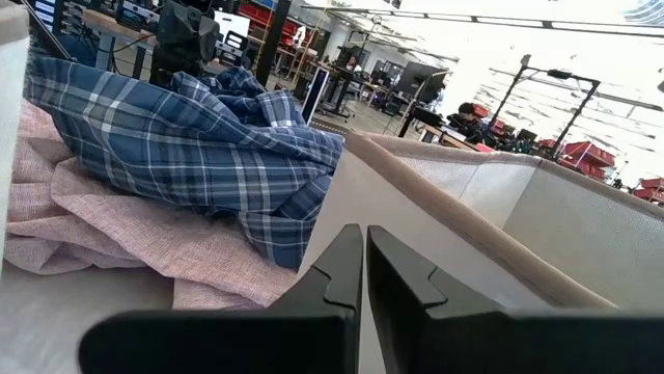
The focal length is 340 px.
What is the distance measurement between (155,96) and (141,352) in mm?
313

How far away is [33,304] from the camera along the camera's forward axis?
0.225 meters

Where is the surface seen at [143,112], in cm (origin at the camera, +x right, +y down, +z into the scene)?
(-16.6, -6.7, 29.8)

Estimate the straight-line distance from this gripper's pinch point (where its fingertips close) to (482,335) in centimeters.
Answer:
6.8

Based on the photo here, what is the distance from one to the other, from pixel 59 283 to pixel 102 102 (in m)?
0.154

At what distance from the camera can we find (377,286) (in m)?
0.091

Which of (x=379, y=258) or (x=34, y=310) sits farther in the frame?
(x=34, y=310)

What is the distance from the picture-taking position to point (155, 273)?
11.42 inches

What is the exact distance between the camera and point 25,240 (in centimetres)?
26.7

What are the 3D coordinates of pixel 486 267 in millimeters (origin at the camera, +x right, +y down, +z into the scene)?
(63, 32, 134)

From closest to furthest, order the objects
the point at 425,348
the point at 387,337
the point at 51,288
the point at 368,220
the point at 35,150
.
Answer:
the point at 425,348
the point at 387,337
the point at 368,220
the point at 51,288
the point at 35,150

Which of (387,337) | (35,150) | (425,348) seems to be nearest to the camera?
(425,348)

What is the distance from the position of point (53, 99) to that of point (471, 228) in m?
0.353

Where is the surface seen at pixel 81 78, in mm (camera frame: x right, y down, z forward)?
(-220, -97, 295)

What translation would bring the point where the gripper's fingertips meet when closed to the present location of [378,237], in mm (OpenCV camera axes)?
(3, -5, -14)

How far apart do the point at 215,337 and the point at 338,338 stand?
0.013 meters

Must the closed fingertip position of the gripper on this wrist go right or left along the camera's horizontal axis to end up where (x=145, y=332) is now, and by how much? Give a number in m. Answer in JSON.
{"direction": "left", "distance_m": 0.030}

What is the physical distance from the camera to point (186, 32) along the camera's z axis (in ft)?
1.643

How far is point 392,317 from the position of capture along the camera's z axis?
80mm

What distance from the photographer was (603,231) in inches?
11.56

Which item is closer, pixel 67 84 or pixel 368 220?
pixel 368 220

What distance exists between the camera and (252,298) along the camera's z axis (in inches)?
11.81

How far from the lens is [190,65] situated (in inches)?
24.88

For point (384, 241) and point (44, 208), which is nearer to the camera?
point (384, 241)

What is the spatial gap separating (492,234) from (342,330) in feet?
0.375

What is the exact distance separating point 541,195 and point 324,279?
1.098 ft

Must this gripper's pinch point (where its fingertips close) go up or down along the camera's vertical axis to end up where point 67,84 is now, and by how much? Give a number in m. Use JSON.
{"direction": "up", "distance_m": 0.110}
